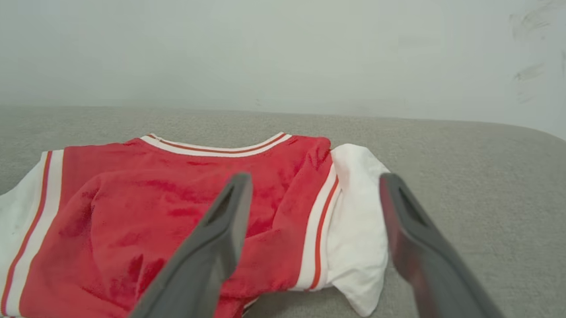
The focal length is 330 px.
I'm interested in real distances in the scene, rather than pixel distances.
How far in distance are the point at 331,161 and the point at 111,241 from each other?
190 mm

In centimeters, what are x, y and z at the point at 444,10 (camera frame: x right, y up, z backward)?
(25.6, 23.8, -49.1)

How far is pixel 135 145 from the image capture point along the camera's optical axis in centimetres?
34.4

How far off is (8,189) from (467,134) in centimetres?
50.7

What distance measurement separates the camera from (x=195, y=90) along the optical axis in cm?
63.5

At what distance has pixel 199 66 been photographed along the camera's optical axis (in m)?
0.608

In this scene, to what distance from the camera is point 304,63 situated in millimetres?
573

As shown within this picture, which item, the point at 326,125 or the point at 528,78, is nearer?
the point at 326,125

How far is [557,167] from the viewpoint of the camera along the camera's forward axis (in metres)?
0.332

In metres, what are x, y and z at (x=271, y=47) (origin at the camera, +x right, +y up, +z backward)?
(-0.020, 0.195, -0.567)

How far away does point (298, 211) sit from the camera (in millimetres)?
255

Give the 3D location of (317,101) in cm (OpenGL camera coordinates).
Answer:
(6.5, 11.0, -60.8)

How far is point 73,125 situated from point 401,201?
1.523 feet

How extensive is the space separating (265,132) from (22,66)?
0.581m

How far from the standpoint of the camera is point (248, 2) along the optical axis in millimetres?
533

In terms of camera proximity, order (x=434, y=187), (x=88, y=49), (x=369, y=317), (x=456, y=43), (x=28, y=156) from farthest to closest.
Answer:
(x=88, y=49), (x=456, y=43), (x=28, y=156), (x=434, y=187), (x=369, y=317)

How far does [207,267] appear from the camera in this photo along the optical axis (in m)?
0.078

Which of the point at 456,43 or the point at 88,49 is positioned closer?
the point at 456,43

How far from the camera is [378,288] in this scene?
0.205 meters

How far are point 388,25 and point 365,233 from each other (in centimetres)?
41.7

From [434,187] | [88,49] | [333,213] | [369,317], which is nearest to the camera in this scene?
[369,317]

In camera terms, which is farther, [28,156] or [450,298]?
[28,156]

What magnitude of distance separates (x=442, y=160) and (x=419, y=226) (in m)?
0.291
